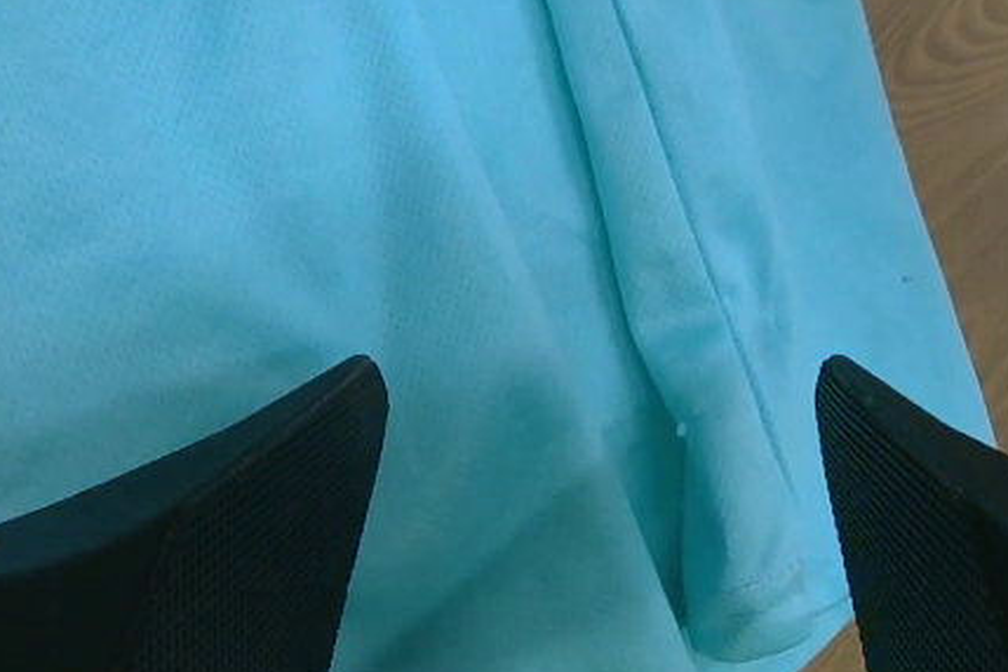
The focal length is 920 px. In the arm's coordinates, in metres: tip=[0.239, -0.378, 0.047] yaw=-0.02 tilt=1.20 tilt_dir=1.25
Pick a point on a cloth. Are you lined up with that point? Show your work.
Cloth: at (410, 29)
Where the gripper would land if it went straight down: (516, 392)
Offset right in the picture ≈ -0.024 m
Offset up in the picture ≈ 0.066 m
Picture right, in the arm's axes = (cos(yaw), sin(yaw)) = (cos(-0.02), sin(-0.02)) = (1.000, -0.020)
Picture up, in the arm's axes = (-sin(yaw), cos(yaw)) = (0.020, 1.000)
Move = offset right × picture right + offset up × picture up = -0.024 × (1.000, -0.020) + 0.066 × (0.020, 1.000) = (-0.023, 0.066) m
Target = tip + move = (0.239, -0.378) + (-0.023, 0.066) = (0.216, -0.312) m
Length of the move = √((-0.023)² + 0.066²) = 0.070 m
Lined up (within 0.02 m)? 0.070 ≥ 0.02, so no
